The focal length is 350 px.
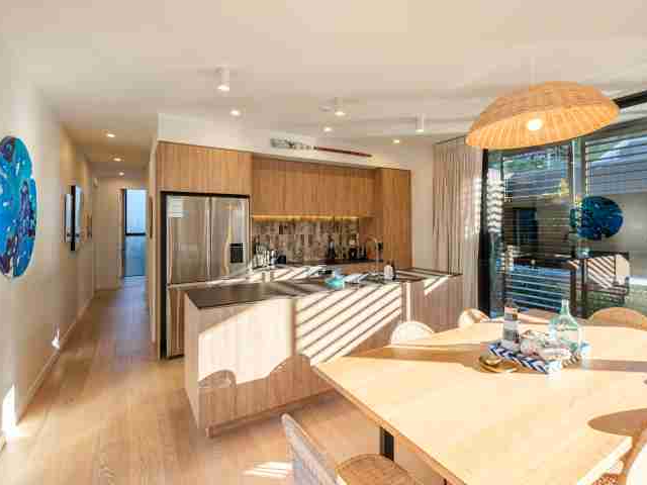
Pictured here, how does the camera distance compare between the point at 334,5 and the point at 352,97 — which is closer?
the point at 334,5

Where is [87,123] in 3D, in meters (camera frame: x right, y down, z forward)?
(-2.81, -1.42, 4.16)

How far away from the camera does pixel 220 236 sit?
408 cm

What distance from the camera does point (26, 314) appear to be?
285 centimetres

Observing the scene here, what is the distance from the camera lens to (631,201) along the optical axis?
3.26 meters

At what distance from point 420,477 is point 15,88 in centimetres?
381

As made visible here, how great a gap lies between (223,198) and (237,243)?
0.55m

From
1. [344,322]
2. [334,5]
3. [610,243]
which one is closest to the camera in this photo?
[334,5]

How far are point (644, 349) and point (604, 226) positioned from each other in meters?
2.04

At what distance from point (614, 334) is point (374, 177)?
392cm

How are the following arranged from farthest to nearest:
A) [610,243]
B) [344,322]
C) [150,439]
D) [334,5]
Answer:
1. [610,243]
2. [344,322]
3. [150,439]
4. [334,5]

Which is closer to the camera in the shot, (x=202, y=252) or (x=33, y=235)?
(x=33, y=235)

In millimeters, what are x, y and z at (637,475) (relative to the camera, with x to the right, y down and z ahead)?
(965, 716, 1057)

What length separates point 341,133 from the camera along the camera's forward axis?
15.3 ft

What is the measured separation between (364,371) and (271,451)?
3.58ft

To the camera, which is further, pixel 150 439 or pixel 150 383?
pixel 150 383

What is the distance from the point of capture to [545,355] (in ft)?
5.35

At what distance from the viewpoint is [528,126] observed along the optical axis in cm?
175

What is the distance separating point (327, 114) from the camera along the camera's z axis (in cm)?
386

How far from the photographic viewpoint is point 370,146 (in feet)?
17.3

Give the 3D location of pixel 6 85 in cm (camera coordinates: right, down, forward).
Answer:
(-218, -108, 240)

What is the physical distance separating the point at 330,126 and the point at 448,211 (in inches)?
85.9

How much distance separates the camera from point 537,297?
4125 mm
